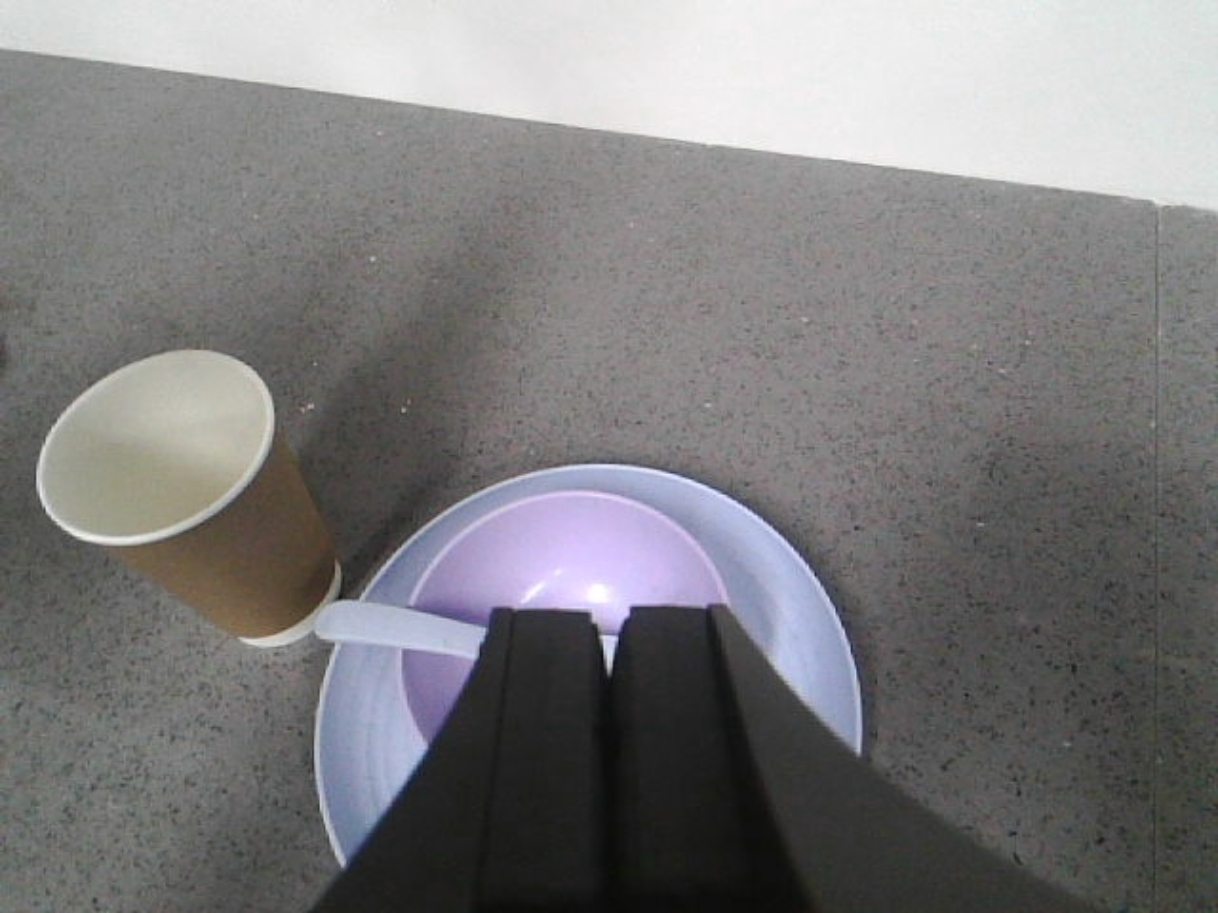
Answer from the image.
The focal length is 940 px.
Q: Not the length, the width: how wide is the brown paper cup @ [166, 466]? Answer in a sentence.
A: My estimate is 3.3 in.
Q: How far does the brown paper cup @ [166, 466] lie from the point of view of this shot? Tell me briefly.
A: Looks like 15.8 in.
Q: Please, the length of the brown paper cup @ [166, 466]? Tell me briefly.
A: Approximately 5.0 in.
Q: Estimate how far from the lens the lilac bowl @ [598, 552] is. Tell me briefly.
A: Maybe 16.4 in.
